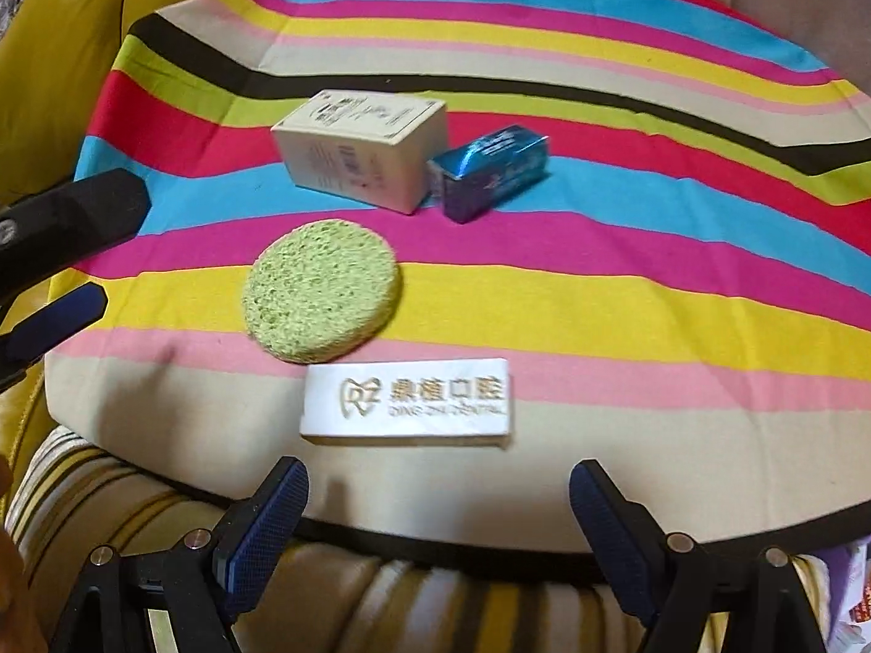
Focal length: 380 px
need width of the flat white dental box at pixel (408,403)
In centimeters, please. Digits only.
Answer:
3.1
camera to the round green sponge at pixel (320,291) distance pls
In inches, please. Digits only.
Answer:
6.6
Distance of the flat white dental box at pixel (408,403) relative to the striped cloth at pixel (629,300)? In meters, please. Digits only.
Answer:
0.117
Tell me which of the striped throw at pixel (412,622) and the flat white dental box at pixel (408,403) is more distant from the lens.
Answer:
flat white dental box
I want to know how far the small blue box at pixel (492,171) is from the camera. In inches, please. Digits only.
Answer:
7.1
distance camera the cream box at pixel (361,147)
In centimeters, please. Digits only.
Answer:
17.0
